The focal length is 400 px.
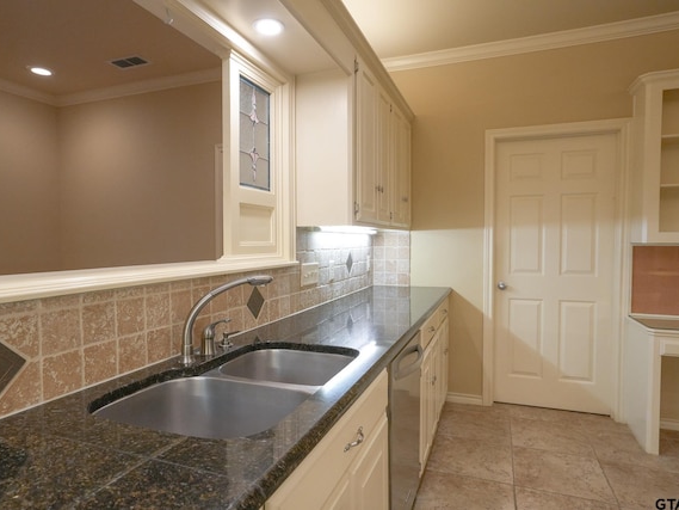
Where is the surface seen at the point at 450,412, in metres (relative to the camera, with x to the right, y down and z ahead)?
(0.83, 1.17, 3.00)

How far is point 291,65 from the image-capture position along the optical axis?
6.25 ft

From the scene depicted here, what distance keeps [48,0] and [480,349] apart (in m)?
3.79

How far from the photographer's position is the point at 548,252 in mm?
3017

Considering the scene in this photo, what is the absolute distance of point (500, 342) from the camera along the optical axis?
124 inches

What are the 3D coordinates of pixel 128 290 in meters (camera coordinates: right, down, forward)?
(-0.59, 0.10, 1.12)

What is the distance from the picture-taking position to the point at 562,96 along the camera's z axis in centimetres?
290

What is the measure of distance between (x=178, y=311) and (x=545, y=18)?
2.90 meters

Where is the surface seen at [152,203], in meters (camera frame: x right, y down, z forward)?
(-1.76, -0.48, 3.74)

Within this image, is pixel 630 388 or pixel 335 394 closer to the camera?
pixel 335 394

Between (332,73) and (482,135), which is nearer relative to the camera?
(332,73)

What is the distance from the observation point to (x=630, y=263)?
9.07 ft

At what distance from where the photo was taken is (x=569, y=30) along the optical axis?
9.25 feet

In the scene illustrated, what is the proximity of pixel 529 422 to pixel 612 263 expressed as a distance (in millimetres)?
1265

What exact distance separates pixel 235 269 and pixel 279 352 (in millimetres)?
361

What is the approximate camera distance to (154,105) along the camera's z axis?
3.71 m

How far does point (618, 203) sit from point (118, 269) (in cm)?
309

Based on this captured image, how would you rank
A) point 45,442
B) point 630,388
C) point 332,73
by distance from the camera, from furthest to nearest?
point 630,388, point 332,73, point 45,442

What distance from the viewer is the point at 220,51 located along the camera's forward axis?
5.24 ft

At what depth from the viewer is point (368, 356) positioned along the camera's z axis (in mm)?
1314

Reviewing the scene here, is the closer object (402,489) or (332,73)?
(402,489)

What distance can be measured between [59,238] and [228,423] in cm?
403

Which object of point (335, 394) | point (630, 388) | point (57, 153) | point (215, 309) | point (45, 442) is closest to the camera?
point (45, 442)
